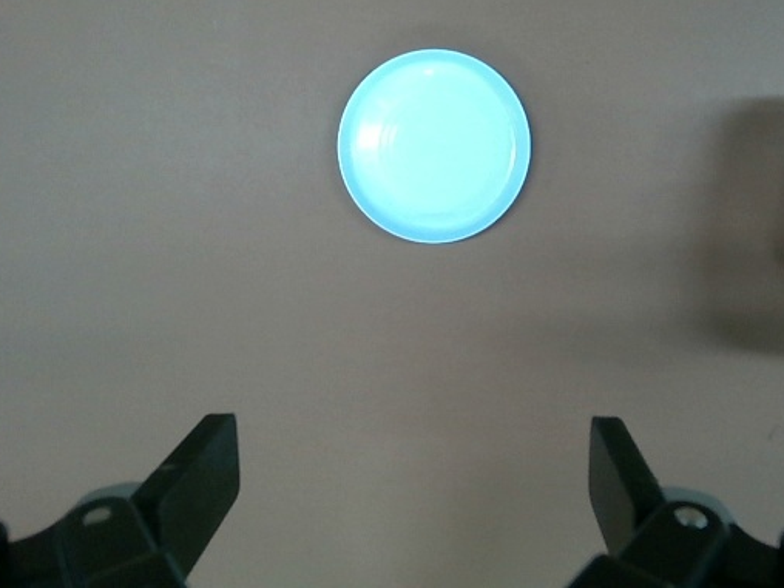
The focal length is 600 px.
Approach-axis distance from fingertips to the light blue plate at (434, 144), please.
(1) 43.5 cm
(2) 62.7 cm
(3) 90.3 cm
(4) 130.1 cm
1
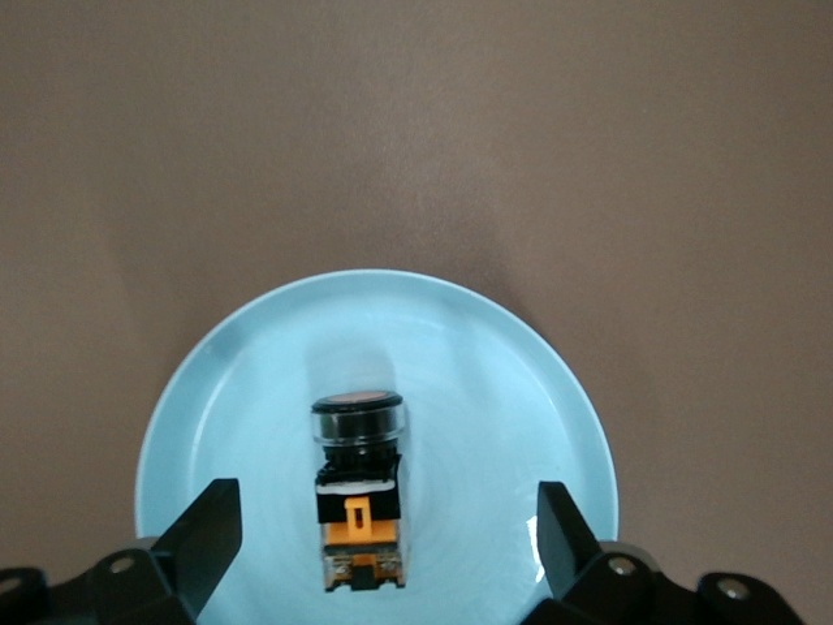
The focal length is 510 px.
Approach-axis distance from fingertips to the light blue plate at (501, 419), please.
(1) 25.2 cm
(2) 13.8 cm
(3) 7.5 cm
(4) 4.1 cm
4
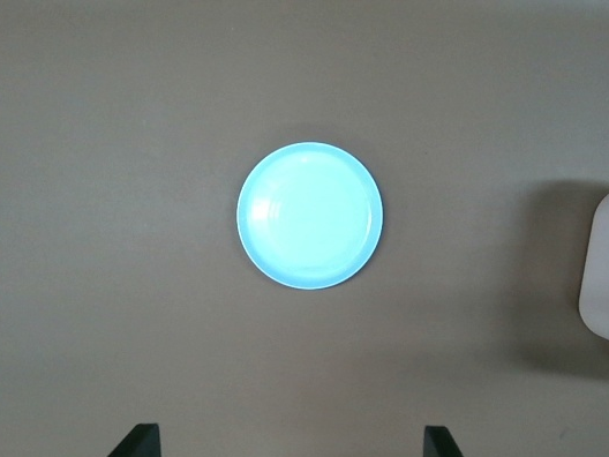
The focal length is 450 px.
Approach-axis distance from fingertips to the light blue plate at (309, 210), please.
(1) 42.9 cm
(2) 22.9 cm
1
